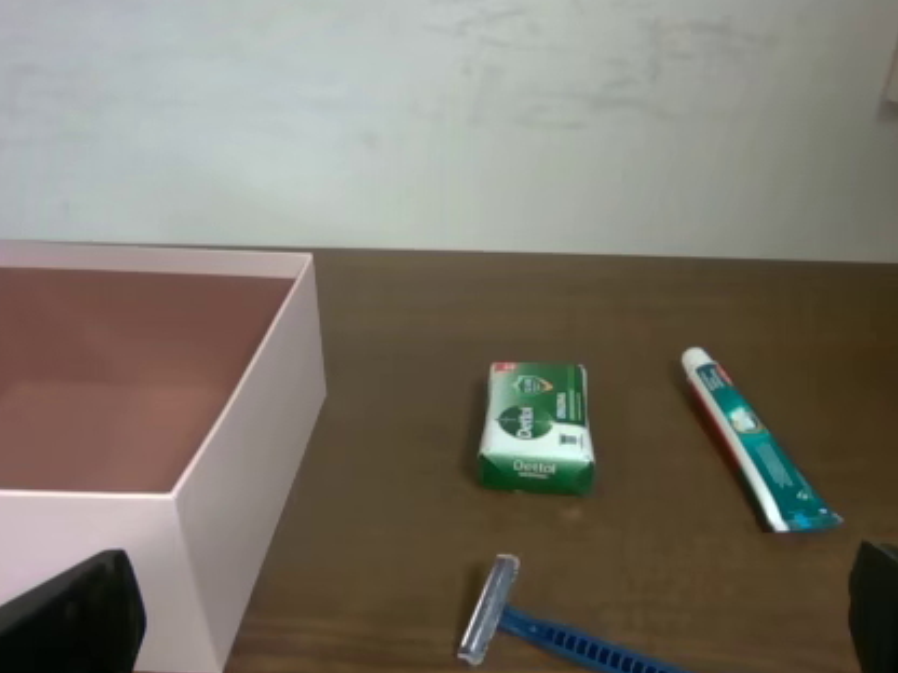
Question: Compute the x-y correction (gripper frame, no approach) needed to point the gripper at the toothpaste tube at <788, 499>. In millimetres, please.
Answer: Right: 150 millimetres / down: 144 millimetres.

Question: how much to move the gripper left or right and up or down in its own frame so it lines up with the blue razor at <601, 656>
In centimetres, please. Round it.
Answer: Right: 5 centimetres / down: 16 centimetres.

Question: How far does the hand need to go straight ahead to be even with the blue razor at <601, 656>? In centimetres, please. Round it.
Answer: 12 centimetres.

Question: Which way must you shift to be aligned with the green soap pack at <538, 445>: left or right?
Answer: Right.

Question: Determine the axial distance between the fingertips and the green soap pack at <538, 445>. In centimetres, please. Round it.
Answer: 22 centimetres.

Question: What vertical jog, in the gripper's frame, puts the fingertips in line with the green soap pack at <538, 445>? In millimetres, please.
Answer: Down: 124 millimetres.

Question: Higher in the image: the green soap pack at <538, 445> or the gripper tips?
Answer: The green soap pack at <538, 445>.

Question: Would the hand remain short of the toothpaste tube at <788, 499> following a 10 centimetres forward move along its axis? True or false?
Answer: True.

